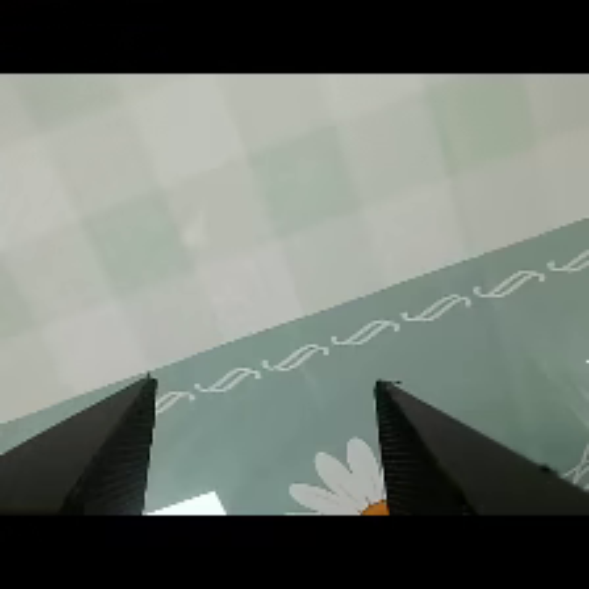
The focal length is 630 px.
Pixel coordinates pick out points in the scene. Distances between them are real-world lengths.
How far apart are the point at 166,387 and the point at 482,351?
0.490 ft

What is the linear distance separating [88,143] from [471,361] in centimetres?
19.7

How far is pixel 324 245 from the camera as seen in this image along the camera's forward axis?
0.277 m

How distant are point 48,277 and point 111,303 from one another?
0.098 feet

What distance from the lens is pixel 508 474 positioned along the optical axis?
7.8cm

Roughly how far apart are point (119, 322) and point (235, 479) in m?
0.100

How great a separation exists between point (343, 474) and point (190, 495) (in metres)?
0.078

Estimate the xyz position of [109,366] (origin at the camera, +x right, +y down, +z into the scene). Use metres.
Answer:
(-0.078, 0.029, 0.297)

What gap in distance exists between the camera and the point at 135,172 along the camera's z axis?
26.5cm

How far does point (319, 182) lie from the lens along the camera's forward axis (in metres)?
0.267

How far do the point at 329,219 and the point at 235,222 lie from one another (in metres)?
0.041

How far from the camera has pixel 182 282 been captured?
11.12 inches

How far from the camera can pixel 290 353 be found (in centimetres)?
29.5

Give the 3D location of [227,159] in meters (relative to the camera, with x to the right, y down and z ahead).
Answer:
(-0.020, -0.061, 0.264)

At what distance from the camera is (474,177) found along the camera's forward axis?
26.7cm

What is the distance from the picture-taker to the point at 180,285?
0.928ft

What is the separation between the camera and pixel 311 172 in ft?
0.872

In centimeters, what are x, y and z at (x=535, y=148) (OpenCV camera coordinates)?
(10.9, -6.5, 26.3)
